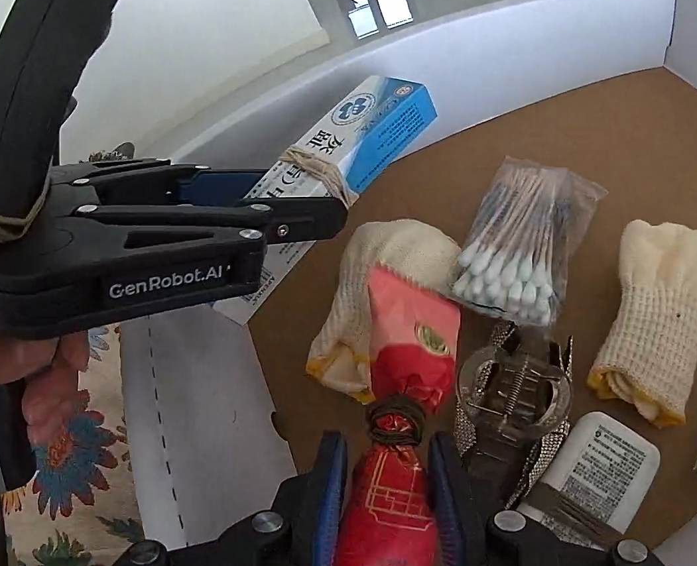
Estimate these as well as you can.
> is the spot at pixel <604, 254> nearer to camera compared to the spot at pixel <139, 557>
no
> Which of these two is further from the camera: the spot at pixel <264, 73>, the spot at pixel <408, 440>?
the spot at pixel <264, 73>
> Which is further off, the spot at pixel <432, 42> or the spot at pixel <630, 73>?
the spot at pixel <630, 73>
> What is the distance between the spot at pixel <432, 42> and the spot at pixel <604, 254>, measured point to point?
about 16.9 centimeters
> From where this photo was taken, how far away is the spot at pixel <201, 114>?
about 181.4 centimeters
